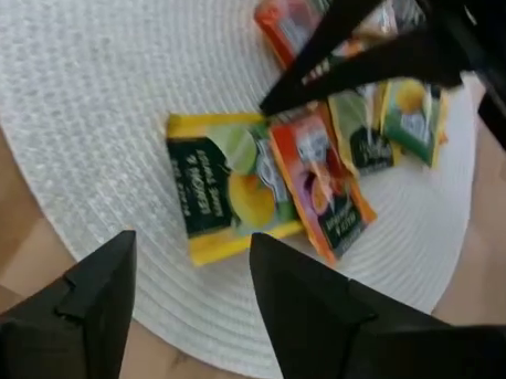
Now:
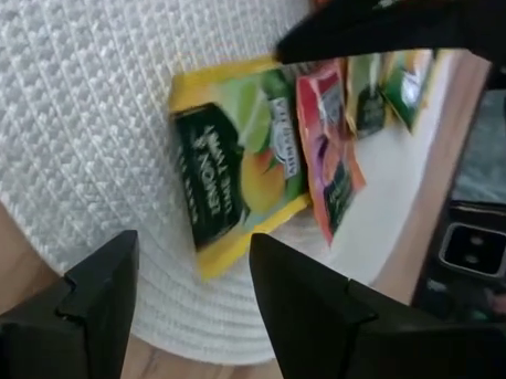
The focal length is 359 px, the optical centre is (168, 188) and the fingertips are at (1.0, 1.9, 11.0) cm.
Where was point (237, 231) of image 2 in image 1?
[230, 234]
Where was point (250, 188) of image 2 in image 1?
[239, 201]
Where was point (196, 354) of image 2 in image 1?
[217, 360]
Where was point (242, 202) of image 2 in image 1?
[232, 211]
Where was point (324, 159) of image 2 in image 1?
[312, 191]
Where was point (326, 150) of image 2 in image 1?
[313, 184]
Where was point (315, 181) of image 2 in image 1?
[305, 208]
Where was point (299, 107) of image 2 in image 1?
[276, 146]
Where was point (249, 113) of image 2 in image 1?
[236, 147]
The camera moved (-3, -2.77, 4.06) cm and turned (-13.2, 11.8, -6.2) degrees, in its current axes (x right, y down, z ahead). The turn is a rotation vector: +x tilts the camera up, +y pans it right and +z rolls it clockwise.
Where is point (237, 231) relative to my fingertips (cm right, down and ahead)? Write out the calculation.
In image 1: (230, 234)
Lens distortion: small
With the camera's turn undone = (230, 234) rotated by (13.2, -11.8, 6.2) degrees = (154, 153)
Parallax in x = 154 − 237 = -83 px
Pixels from centre = 154 − 168 = -14 px
Depth = (focal length × move right − pixels from centre × move ahead) / parallax = (359 × (-3) − (-14) × 4.06) / (-83) = (-1077 − (-56.84)) / (-83) = -1020.16 / (-83) = 12.3 cm
Right of the camera = (x − centre x) × depth / focal length = (237 − 168) × 12.3 / 359 = 2.4 cm
Down from the camera = (y − centre y) × depth / focal length = (231 − 188) × 12.3 / 359 = 1.5 cm
From the fingertips = (right, down, depth) − fingertips = (2.4, 1.5, 12.3) − (1.0, 1.9, 11.0) = (1.4, -0.4, 1.3) cm
If I closed now, would that point be between the fingertips? maybe
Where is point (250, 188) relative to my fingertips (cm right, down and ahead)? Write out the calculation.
In image 1: (239, 201)
Lens distortion: small
With the camera's turn undone = (239, 201) rotated by (13.2, -11.8, 6.2) degrees = (167, 121)
Parallax in x = 167 − 250 = -83 px
Pixels from centre = 167 − 168 = -1 px
Depth = (focal length × move right − pixels from centre × move ahead) / parallax = (359 × (-3) − (-1) × 4.06) / (-83) = (-1077 − (-4.06)) / (-83) = -1072.94 / (-83) = 12.9 cm
Right of the camera = (x − centre x) × depth / focal length = (250 − 168) × 12.9 / 359 = 2.9 cm
Down from the camera = (y − centre y) × depth / focal length = (188 − 188) × 12.9 / 359 = 0.0 cm
From the fingertips = (right, down, depth) − fingertips = (2.9, 0.0, 12.9) − (1.0, 1.9, 11.0) = (1.9, -1.9, 1.9) cm
If I closed now, would that point be between the fingertips? no
